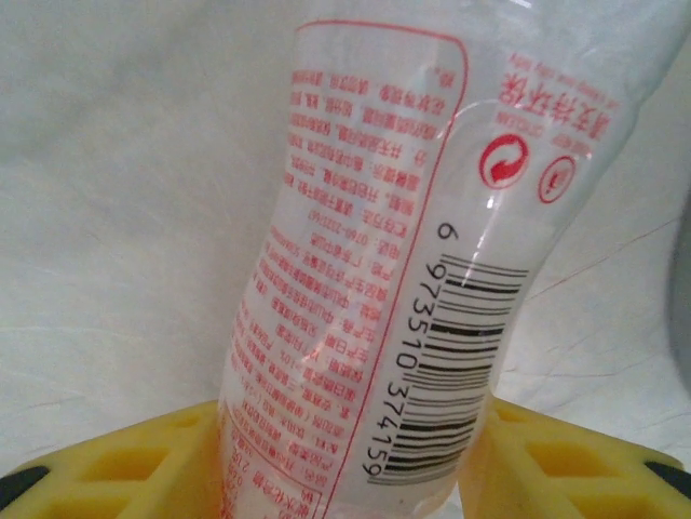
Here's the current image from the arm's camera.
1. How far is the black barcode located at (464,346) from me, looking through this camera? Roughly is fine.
The photo places the black barcode located at (464,346) at a depth of 7 cm.
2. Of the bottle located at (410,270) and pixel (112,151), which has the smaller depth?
Of pixel (112,151) and the bottle located at (410,270), the one nearer the lens is the bottle located at (410,270).
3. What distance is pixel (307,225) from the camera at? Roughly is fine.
The distance from the camera to pixel (307,225) is 7 cm.
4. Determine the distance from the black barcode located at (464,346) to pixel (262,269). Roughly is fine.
A string stretched from the black barcode located at (464,346) to pixel (262,269) would measure 4 cm.
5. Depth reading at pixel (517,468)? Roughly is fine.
The distance from the camera to pixel (517,468) is 6 cm.
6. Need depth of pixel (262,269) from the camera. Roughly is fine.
Seen from the camera, pixel (262,269) lies at a depth of 7 cm.
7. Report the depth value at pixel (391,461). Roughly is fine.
Relative to the camera, pixel (391,461) sits at a depth of 7 cm.
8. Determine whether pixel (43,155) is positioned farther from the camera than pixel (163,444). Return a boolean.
true
